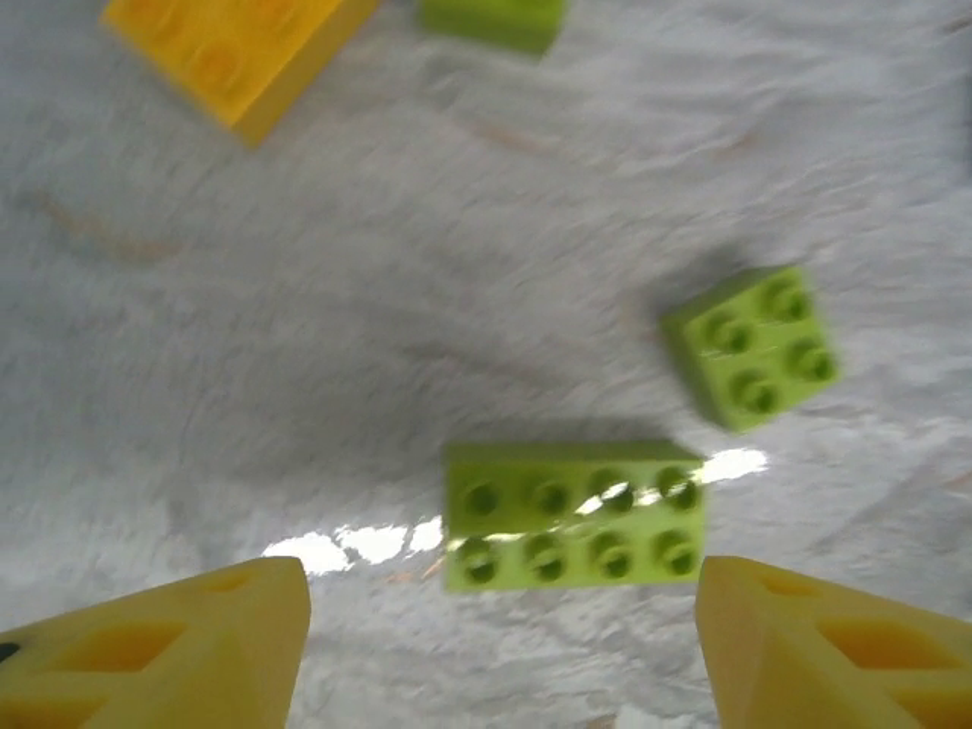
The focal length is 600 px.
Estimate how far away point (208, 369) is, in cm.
14.4
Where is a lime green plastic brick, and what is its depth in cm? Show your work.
Location: (541, 515)
Opposite edges: (447, 517), (704, 515)
Size in pixels = sqrt((704 - 447)^2 + (517 - 515)^2) = 257 px
True size ≈ 6.2 cm
Distance from the camera = focal length * true size / size in pixels = 600 * 6.2 / 257 = 14.5 cm
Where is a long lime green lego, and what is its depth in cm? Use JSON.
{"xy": [524, 26], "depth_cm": 13.0}
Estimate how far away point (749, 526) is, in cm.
16.9
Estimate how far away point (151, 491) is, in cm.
14.6
